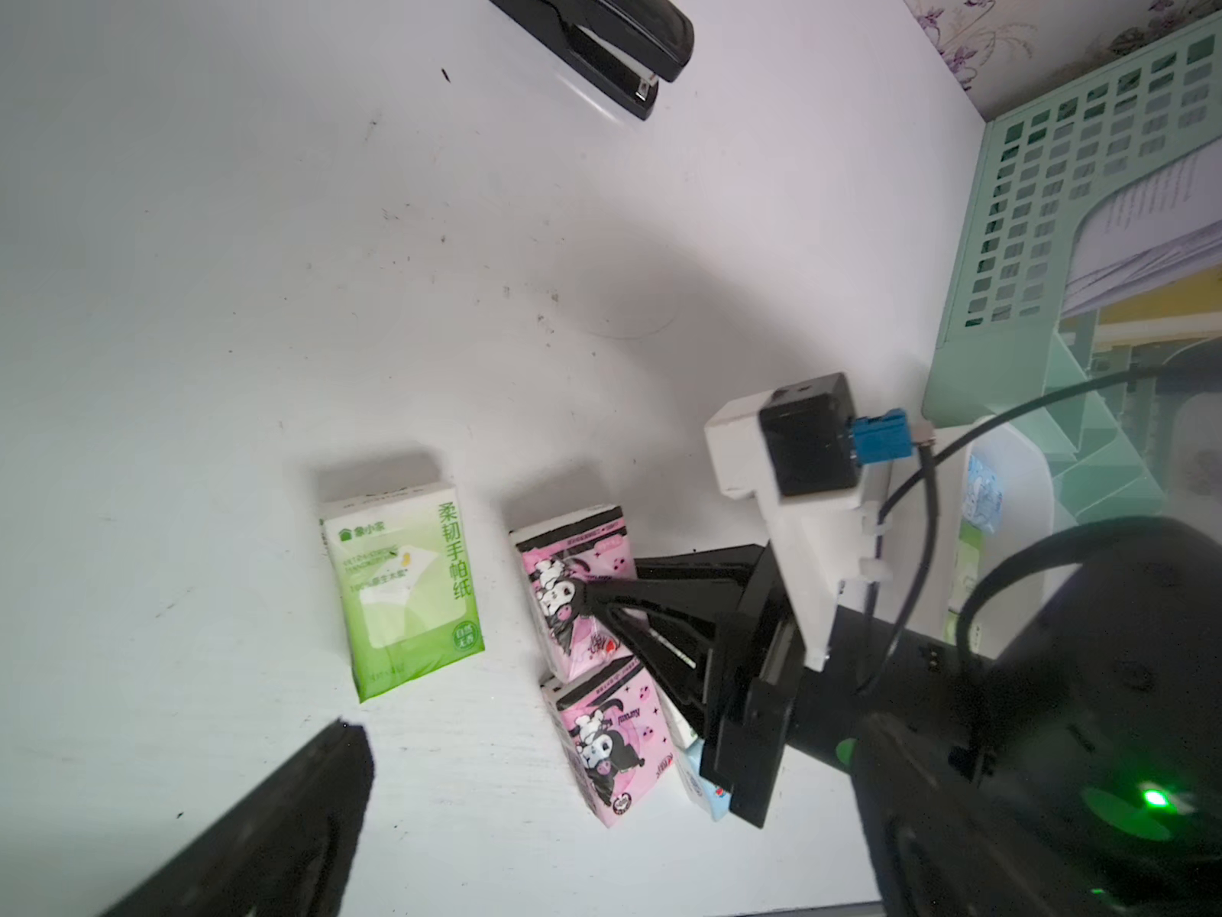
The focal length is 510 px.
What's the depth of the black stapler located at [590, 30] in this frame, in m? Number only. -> 0.263
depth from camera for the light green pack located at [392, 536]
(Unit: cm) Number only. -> 21.0
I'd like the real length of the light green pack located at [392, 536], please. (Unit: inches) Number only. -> 2.9
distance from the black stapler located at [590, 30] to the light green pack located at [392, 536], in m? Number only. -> 0.254
